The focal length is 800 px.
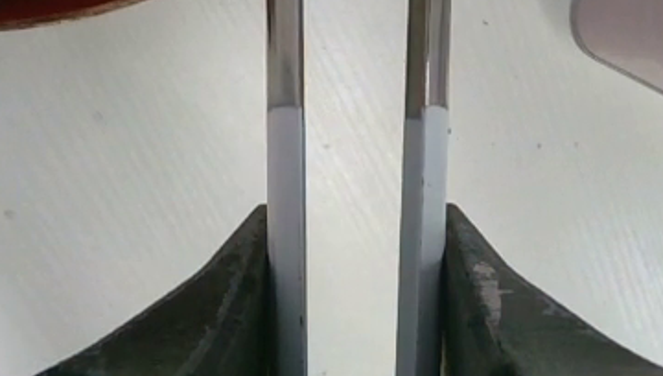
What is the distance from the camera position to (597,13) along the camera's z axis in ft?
1.046

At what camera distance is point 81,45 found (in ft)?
0.872

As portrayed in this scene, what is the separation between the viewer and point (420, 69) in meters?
0.109

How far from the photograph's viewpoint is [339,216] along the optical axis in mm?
318

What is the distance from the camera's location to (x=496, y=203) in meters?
0.345

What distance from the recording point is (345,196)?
1.039ft

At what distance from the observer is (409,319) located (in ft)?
0.381

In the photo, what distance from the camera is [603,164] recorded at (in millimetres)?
364

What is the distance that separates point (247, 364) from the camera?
0.084 metres

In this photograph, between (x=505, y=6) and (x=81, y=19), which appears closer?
(x=81, y=19)

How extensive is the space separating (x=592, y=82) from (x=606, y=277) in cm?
9.6

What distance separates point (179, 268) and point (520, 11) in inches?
6.77

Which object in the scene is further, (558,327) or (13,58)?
(13,58)

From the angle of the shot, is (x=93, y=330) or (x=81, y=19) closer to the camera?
(x=81, y=19)

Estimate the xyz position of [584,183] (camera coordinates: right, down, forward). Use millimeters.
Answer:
(116, -2, 362)

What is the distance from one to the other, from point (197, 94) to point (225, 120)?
1.4 cm

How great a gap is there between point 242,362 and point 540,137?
0.287 metres

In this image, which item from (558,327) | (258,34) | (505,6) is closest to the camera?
(558,327)

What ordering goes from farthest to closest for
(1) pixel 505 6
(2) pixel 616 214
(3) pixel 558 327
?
1. (2) pixel 616 214
2. (1) pixel 505 6
3. (3) pixel 558 327

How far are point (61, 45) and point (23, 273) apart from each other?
0.078 metres

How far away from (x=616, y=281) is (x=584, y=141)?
0.075 metres

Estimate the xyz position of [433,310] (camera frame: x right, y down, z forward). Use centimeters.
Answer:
(1.4, 1.7, 11.2)

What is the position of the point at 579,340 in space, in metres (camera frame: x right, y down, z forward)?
(0.026, 0.016, 0.085)
